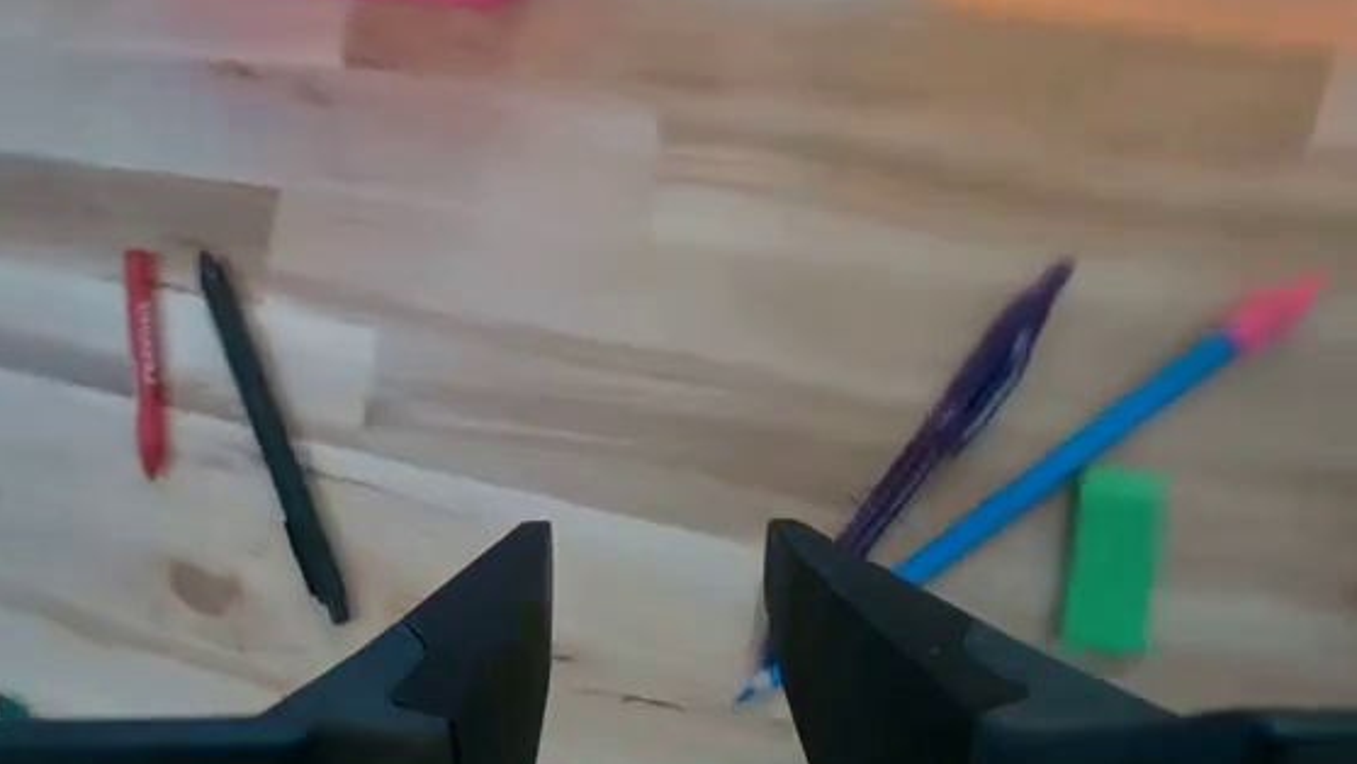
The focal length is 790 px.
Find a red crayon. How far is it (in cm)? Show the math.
Position in the image: (147, 356)
Endpoints: (139, 249), (156, 474)
Size in pixels = √((156 - 139)² + (474 - 249)²) = 226 px
Actual size ≈ 8.9 cm
Distance = focal length · actual size / size in pixels = 790 · 8.9 / 226 = 31.1 cm
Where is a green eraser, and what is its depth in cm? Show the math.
Position in the image: (1117, 558)
Endpoints: (1096, 652), (1128, 467)
Size in pixels = √((1128 - 1096)² + (652 - 467)²) = 188 px
Actual size ≈ 5.1 cm
Distance = focal length · actual size / size in pixels = 790 · 5.1 / 188 = 21.4 cm
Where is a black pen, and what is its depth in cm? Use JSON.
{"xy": [280, 465], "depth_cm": 28.6}
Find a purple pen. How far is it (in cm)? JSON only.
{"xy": [964, 414], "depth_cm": 22.3}
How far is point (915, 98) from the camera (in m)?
0.227
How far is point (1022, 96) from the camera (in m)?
0.219
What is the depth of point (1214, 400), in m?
0.208
